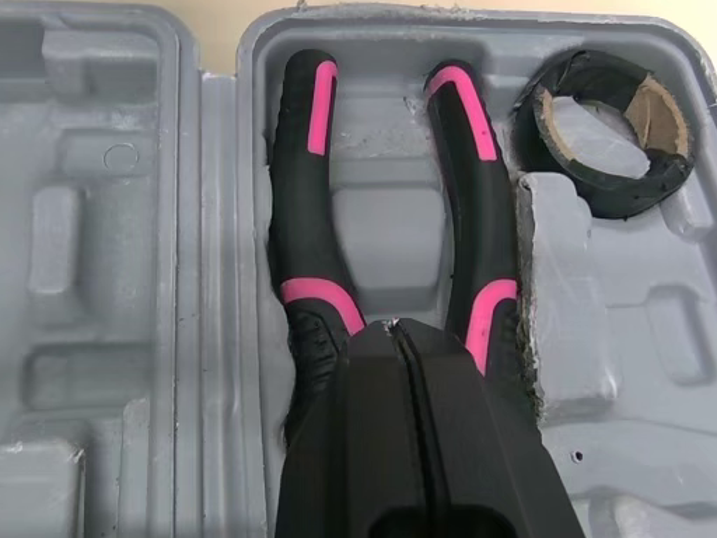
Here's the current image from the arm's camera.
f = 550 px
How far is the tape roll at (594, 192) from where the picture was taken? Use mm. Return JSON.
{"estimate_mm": 133}

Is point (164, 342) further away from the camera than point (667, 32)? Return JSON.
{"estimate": false}

